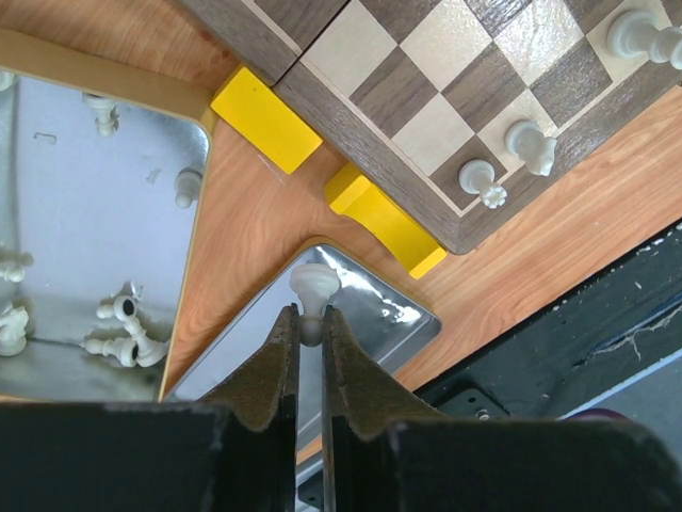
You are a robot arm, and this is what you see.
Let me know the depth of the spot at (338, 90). 20.9 cm from the camera.
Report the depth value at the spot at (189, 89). Around 21.3 cm.
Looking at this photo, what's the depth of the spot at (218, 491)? That's 3.0 cm.
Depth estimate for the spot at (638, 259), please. Its depth is about 32.7 cm.
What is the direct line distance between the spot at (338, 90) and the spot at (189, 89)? About 7.0 cm, straight-line.
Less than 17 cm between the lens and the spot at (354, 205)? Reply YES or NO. NO.
